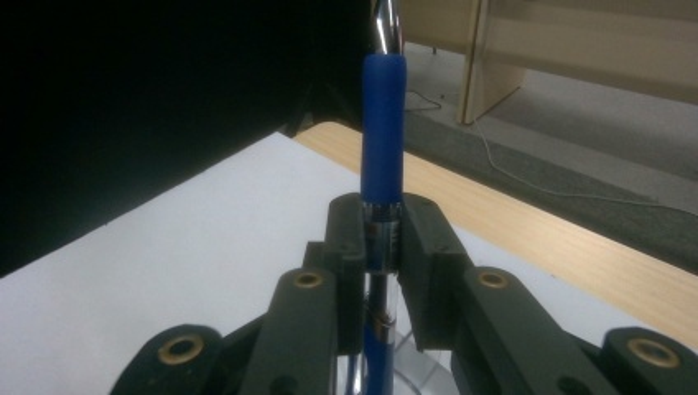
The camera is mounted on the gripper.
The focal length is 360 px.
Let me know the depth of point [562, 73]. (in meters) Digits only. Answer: 1.39
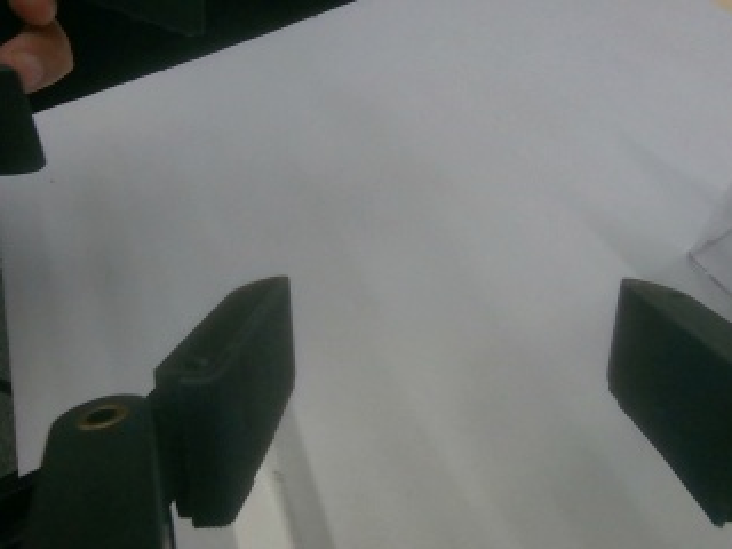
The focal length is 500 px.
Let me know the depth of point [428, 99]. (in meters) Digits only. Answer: 0.33
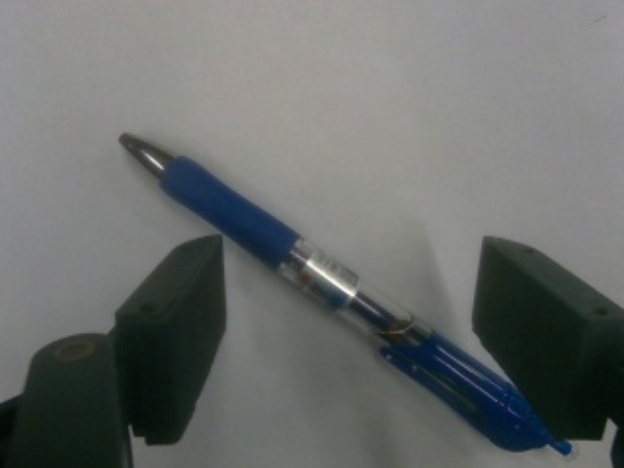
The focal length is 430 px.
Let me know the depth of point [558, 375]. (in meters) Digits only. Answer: 0.07
